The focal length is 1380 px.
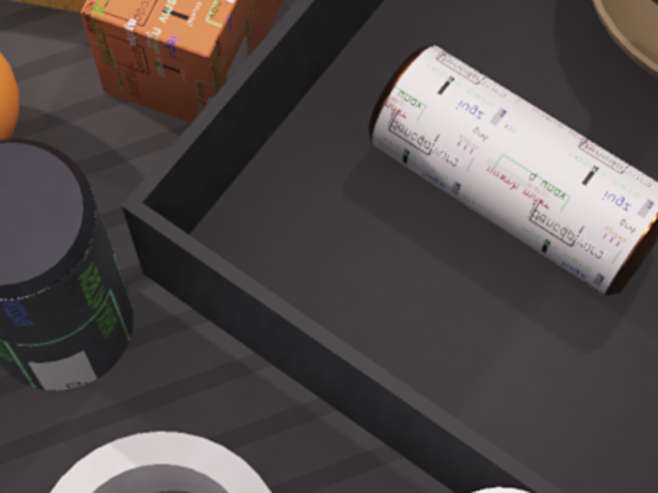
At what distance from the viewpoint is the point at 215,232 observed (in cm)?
63.9

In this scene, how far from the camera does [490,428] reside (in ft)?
1.981

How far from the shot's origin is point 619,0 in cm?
67.7

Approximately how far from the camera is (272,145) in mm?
657

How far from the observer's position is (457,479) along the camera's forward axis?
575 millimetres

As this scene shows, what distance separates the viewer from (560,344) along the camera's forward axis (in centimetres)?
61.9
